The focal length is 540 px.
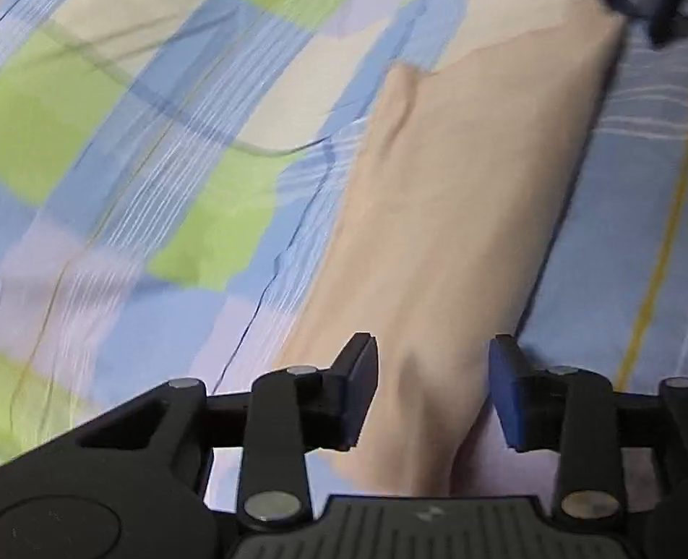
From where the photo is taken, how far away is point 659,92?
169 millimetres

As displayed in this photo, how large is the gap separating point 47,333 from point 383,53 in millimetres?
436

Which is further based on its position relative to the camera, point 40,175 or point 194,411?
point 40,175

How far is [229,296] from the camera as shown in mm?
430

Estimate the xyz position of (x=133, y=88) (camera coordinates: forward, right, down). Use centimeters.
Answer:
(54.2, -24.3, -20.3)

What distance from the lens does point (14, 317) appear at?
1.613 ft

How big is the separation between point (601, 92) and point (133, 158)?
0.486 metres

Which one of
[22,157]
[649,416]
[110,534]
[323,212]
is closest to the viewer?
[110,534]

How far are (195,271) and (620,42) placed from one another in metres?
0.431

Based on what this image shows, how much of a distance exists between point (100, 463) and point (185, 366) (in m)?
0.367

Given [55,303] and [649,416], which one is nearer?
[649,416]

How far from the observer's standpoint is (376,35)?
48.5 cm

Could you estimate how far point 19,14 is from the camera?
49.9 cm

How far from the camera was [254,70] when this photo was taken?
0.582 m

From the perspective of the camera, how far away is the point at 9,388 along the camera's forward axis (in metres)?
0.478

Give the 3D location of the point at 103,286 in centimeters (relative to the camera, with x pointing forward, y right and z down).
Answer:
(50.5, -24.4, 1.2)

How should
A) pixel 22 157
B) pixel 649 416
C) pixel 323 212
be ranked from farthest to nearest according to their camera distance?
pixel 22 157 → pixel 323 212 → pixel 649 416

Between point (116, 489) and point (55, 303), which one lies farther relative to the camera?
point (55, 303)

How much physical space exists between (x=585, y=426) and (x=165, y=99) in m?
0.578

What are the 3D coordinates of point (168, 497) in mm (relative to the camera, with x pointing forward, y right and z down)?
(64, -24, 29)

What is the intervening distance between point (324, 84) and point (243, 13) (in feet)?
0.548

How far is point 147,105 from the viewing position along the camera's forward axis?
547 millimetres

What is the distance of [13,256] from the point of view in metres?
0.476
